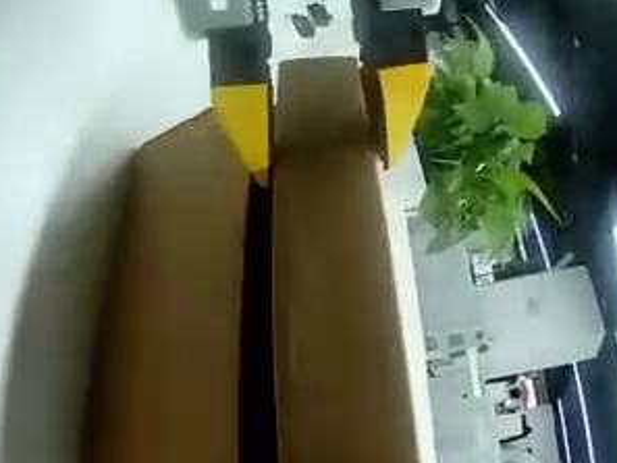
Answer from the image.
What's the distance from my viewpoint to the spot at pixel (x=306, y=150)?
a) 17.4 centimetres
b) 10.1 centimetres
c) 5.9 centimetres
a
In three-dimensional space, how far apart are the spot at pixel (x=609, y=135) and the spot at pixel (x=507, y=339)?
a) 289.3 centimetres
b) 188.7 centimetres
a
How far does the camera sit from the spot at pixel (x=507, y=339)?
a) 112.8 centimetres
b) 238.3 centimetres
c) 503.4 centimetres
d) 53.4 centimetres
c
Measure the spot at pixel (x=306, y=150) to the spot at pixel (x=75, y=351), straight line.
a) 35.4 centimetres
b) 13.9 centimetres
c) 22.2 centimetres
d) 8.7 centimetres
b
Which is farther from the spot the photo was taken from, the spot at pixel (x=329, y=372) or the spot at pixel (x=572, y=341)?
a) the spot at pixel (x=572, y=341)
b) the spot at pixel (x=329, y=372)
a
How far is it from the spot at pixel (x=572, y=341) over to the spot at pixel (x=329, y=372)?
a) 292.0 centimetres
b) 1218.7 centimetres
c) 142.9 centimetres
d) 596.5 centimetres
d
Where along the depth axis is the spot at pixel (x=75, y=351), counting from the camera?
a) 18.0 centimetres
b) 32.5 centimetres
a
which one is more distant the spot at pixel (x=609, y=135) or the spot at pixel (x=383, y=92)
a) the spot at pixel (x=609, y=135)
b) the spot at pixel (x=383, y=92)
a
